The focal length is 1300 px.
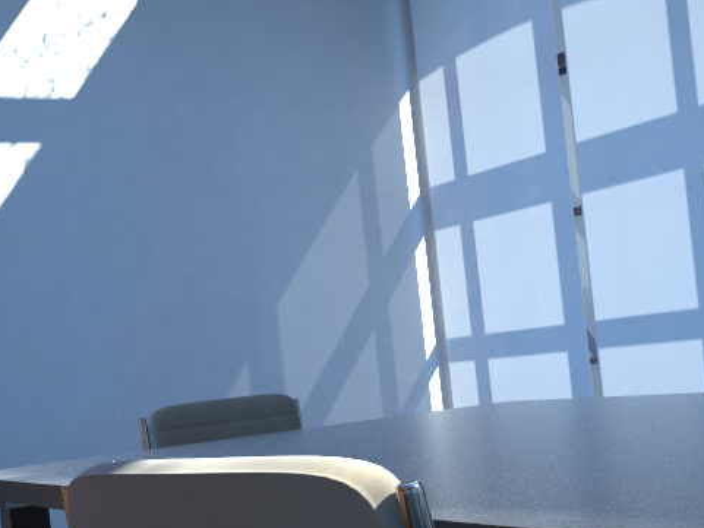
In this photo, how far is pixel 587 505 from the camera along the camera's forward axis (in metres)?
1.43

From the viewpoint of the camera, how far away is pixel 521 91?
6692 mm

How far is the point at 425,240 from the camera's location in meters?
7.51

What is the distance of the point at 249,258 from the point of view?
22.8ft

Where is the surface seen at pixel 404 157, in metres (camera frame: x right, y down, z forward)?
(0.30, -0.61, 7.51)

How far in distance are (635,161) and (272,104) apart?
6.90 feet

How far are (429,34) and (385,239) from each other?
1.17 metres

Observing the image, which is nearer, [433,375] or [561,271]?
[561,271]

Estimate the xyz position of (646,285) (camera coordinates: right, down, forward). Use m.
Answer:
(1.36, 0.10, 5.97)

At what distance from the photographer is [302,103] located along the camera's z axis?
284 inches

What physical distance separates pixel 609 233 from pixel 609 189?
21 cm

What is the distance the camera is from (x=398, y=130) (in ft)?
24.6

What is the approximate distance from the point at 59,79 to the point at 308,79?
4.63 ft

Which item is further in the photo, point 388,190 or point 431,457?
point 388,190

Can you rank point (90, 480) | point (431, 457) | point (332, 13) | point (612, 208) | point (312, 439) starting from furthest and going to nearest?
point (332, 13) > point (612, 208) > point (312, 439) > point (431, 457) > point (90, 480)

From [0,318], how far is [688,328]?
3.22m

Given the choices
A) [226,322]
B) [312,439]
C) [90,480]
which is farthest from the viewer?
[226,322]

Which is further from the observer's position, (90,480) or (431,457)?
(431,457)

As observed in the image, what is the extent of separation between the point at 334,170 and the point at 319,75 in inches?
21.0

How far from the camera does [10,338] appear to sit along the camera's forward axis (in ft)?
20.5

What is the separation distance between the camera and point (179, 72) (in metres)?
6.86

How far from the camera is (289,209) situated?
709 centimetres

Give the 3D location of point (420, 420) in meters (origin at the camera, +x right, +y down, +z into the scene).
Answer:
(0.19, 0.44, 3.65)
